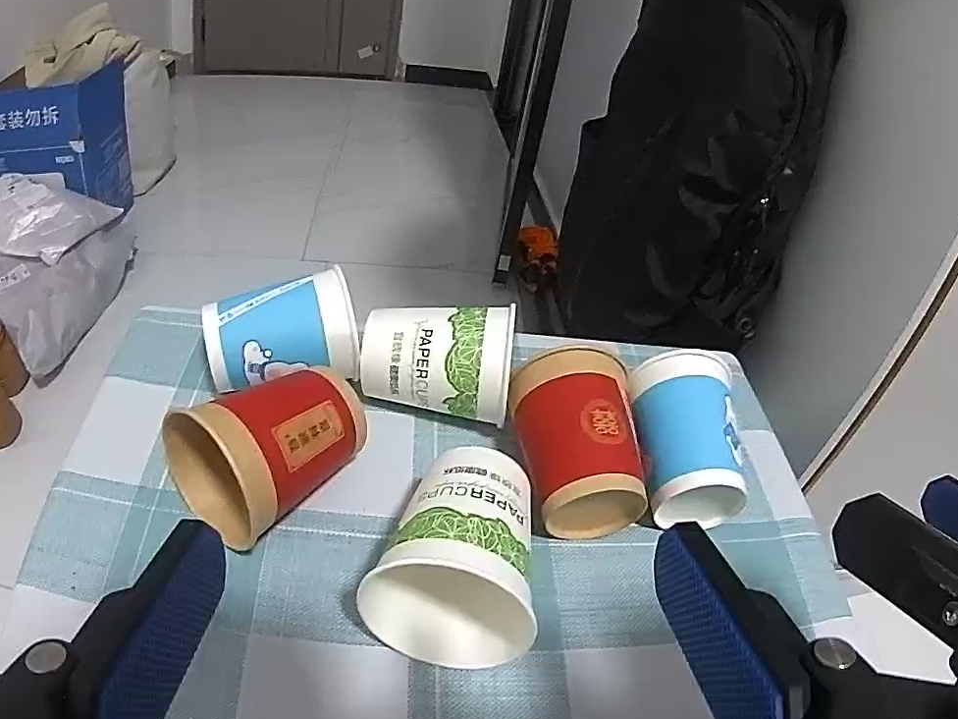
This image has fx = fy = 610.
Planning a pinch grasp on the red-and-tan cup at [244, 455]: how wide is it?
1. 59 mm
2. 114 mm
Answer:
1
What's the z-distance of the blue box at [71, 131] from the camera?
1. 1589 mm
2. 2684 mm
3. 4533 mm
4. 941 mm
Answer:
4
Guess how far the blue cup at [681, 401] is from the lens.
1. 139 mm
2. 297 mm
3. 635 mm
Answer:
2
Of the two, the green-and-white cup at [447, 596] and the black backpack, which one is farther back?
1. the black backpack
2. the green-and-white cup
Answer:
1
